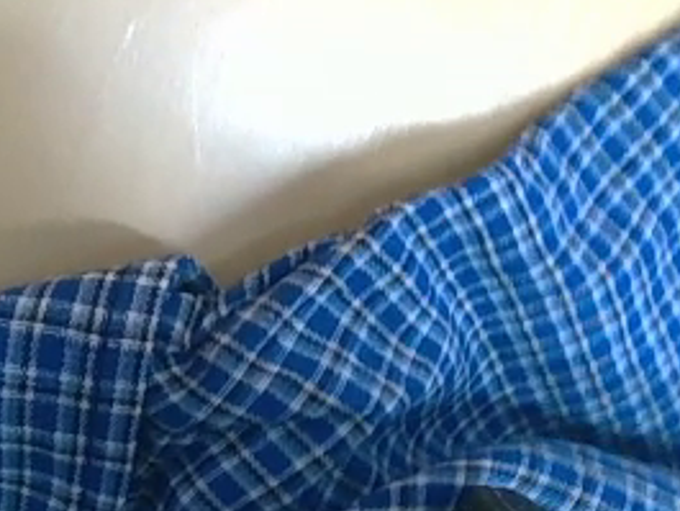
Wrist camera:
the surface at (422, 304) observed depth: 6.1 inches
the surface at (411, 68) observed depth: 6.3 inches
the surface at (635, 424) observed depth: 6.9 inches
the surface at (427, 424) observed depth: 6.2 inches
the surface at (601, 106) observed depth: 6.6 inches
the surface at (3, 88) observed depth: 5.4 inches
